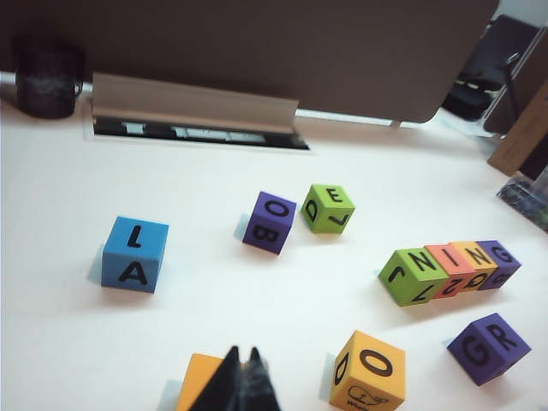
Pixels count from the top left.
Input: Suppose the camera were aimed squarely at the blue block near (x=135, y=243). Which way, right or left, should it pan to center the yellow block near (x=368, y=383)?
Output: right
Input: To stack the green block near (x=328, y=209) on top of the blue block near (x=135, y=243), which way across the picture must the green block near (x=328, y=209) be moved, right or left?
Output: left
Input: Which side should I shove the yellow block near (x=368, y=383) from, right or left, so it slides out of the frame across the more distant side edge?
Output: right
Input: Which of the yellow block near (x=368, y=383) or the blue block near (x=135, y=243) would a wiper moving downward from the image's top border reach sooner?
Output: the blue block
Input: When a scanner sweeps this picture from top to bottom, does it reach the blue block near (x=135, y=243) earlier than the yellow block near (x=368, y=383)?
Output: yes
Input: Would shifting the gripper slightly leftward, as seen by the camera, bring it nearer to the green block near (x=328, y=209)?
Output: no
